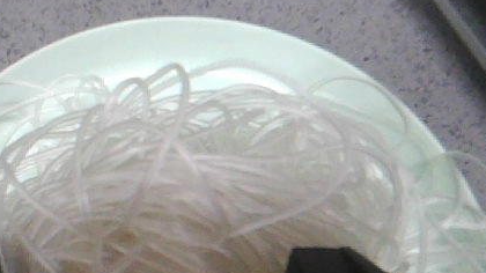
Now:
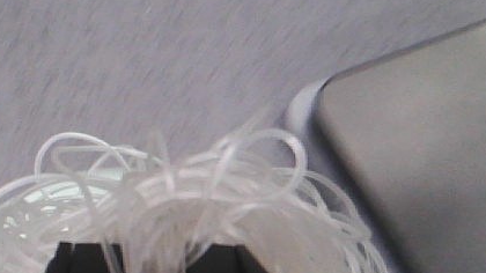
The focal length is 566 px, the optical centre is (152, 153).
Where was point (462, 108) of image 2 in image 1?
out of view
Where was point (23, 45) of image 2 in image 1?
out of view
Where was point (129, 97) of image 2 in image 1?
out of view
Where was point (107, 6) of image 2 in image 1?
out of view
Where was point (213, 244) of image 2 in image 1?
moved
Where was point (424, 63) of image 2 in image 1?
out of view
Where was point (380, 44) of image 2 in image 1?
out of view
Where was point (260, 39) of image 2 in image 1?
out of view
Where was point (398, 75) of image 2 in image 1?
out of view
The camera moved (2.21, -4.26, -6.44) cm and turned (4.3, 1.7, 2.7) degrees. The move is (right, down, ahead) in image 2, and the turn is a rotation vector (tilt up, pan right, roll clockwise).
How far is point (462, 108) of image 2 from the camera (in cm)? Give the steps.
In image 1: out of view, so can't triangulate
Depth: about 27.4 cm
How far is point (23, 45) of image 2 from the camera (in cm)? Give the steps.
In image 1: out of view, so can't triangulate
Depth: about 34.7 cm
